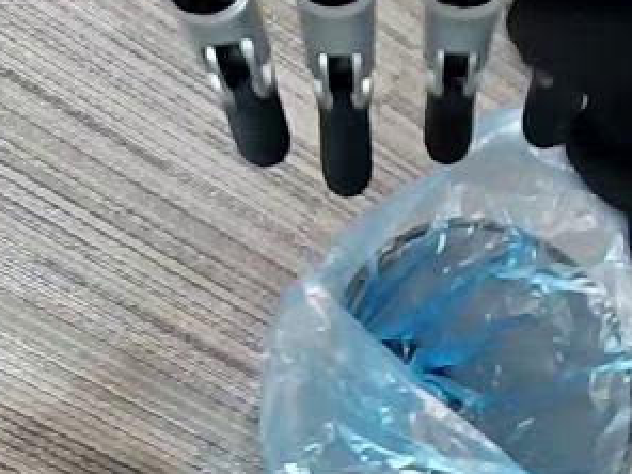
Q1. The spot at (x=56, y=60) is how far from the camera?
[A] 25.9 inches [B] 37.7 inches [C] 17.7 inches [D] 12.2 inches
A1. [A] 25.9 inches

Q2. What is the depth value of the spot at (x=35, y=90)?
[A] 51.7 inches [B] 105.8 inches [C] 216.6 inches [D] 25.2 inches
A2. [D] 25.2 inches

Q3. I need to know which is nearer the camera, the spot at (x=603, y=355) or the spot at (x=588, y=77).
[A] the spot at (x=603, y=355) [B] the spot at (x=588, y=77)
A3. [B] the spot at (x=588, y=77)

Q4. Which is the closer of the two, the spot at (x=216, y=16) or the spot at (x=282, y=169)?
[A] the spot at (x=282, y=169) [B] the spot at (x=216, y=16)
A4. [B] the spot at (x=216, y=16)

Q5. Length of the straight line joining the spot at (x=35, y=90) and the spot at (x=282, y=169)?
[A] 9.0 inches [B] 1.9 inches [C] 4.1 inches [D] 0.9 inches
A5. [A] 9.0 inches

